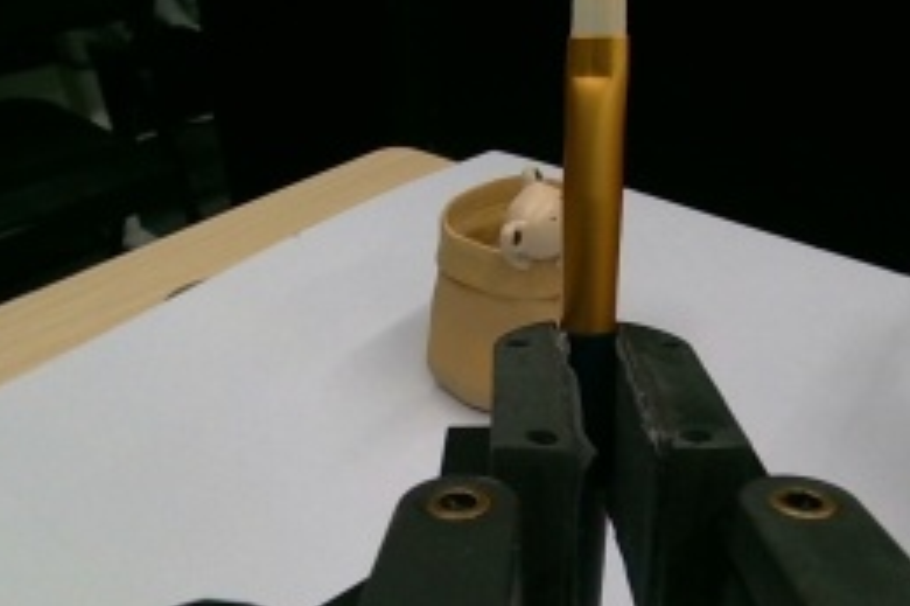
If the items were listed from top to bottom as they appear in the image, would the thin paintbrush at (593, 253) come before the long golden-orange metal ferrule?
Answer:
no
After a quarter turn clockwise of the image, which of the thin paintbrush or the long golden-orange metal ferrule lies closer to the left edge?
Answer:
the thin paintbrush
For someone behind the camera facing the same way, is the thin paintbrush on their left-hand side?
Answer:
no
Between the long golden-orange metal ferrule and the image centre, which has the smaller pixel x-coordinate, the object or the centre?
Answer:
the centre
